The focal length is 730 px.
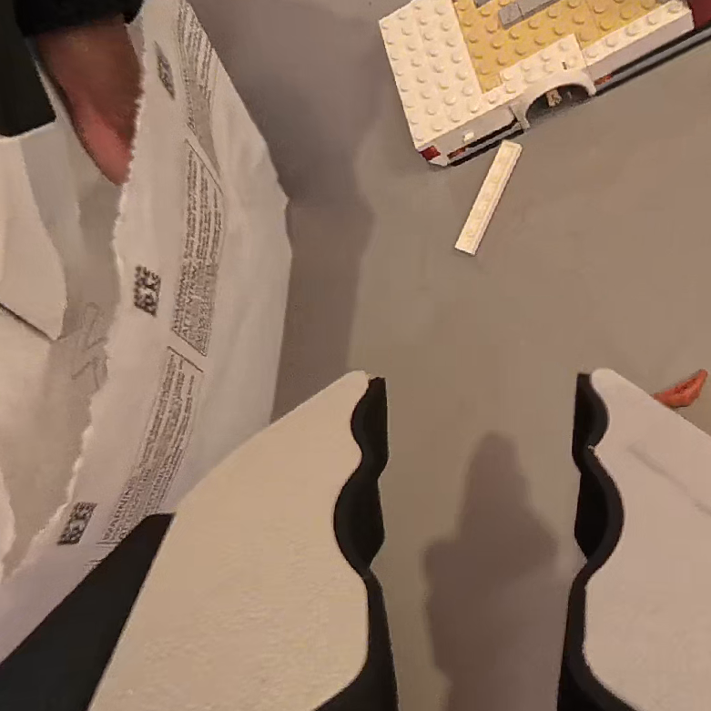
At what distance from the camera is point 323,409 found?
0.12 metres

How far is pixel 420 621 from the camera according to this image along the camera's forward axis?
0.908 feet

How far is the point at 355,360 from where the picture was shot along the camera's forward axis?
32.1 centimetres

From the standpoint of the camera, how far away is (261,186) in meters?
0.25

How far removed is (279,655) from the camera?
7.4 centimetres

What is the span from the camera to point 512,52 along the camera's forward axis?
0.29 meters

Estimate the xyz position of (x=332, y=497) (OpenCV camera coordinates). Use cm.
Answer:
(-0.2, 1.9, 9.6)

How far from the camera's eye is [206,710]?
0.228 ft

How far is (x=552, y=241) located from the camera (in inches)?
11.29

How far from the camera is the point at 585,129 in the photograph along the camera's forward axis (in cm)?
29.1
